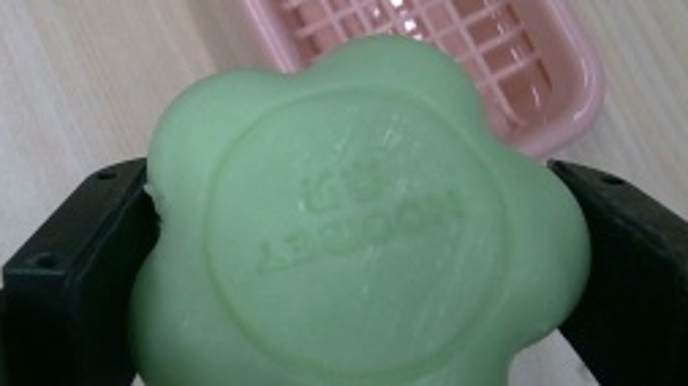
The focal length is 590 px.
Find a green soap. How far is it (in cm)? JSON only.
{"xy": [368, 259], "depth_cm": 6.9}
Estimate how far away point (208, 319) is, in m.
0.071
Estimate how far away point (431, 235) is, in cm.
7.0
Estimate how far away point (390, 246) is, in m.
0.069
